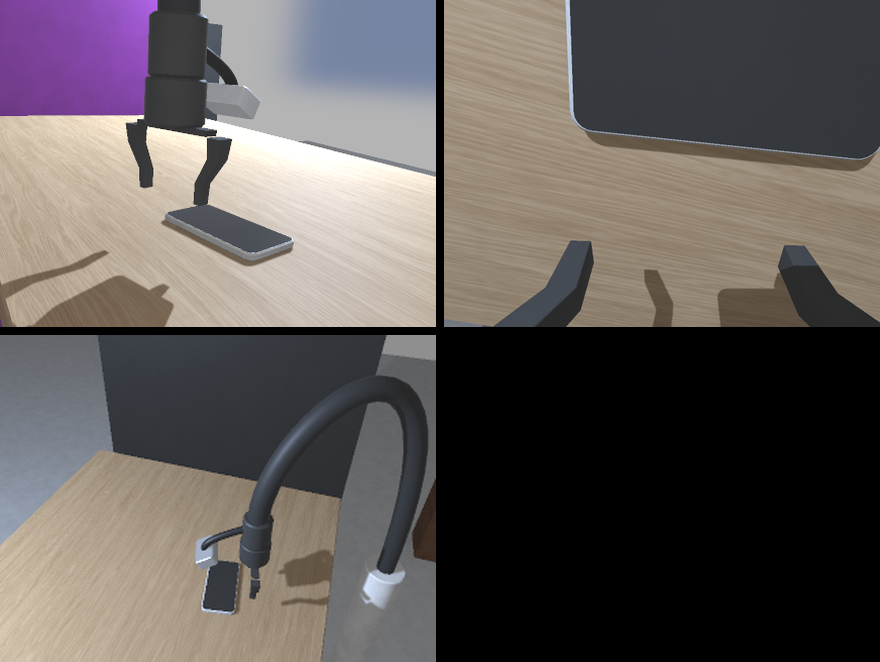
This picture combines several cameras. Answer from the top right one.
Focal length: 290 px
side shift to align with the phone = Right 0.017 m
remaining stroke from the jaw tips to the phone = 0.039 m
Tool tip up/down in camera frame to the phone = Up
